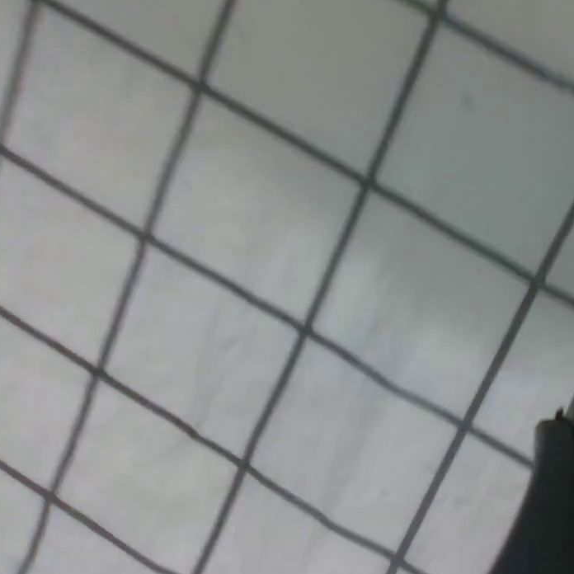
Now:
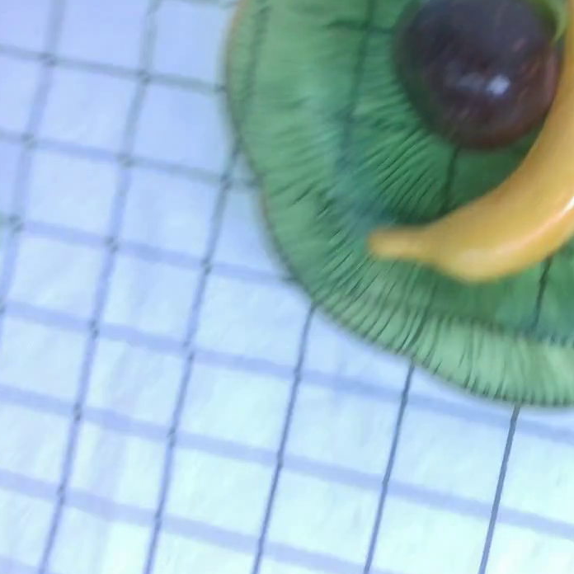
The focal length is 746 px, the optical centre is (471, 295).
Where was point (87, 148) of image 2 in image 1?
out of view
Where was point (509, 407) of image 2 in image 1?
out of view
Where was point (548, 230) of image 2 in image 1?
out of view
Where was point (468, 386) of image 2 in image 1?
out of view
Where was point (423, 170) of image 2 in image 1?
out of view
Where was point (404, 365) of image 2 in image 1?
out of view
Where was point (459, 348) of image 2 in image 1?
out of view
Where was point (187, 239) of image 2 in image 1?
out of view
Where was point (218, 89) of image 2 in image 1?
out of view
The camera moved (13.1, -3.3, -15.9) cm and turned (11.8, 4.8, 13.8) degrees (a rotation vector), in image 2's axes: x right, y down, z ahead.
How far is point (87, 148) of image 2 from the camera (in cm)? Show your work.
Same point in image 1: out of view, so can't triangulate
Depth ≈ 36.7 cm
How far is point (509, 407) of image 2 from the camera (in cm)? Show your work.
Same point in image 1: out of view, so can't triangulate
Depth ≈ 32.9 cm
